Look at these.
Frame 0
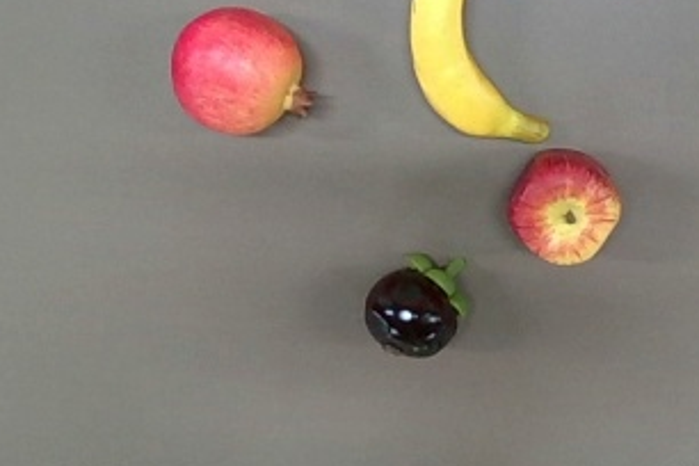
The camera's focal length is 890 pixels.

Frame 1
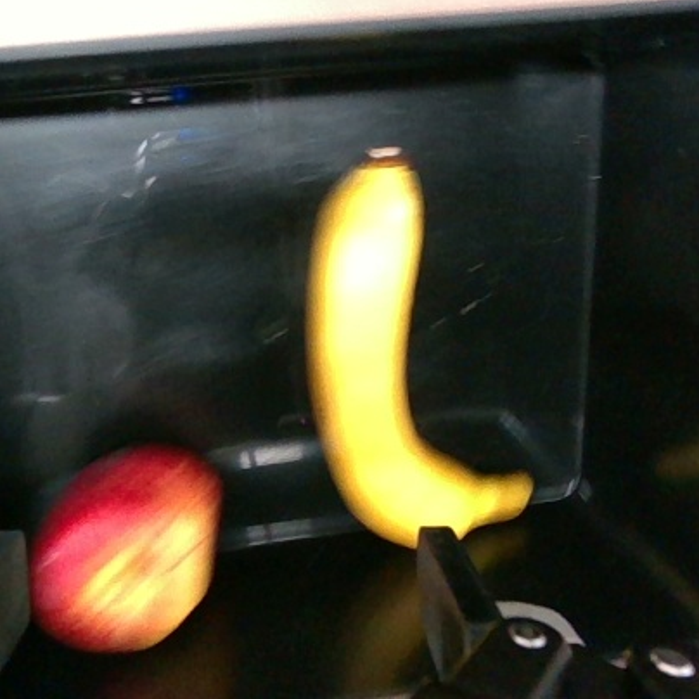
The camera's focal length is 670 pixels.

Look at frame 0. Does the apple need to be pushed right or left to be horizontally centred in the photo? left
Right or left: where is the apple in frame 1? left
